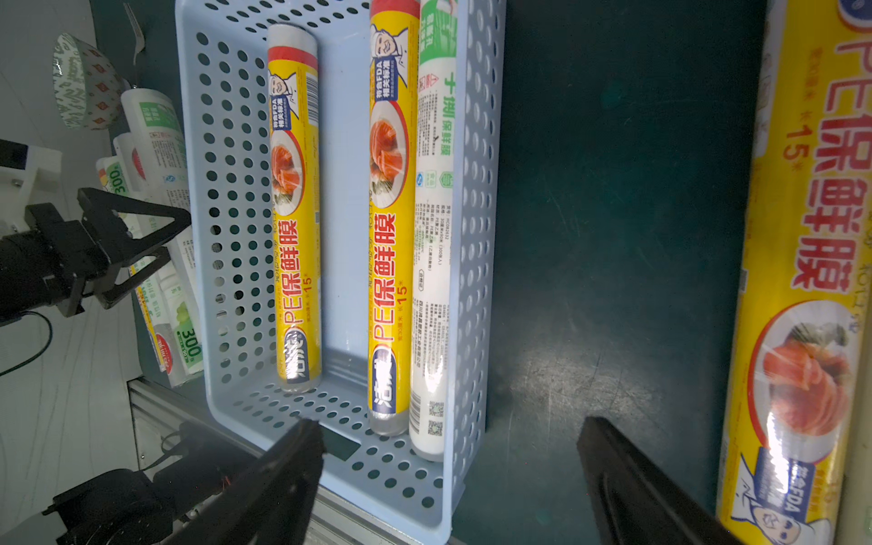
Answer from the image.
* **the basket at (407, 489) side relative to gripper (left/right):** left
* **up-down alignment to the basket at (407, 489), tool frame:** down: 12.7 cm
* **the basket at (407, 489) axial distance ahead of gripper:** 5.9 cm
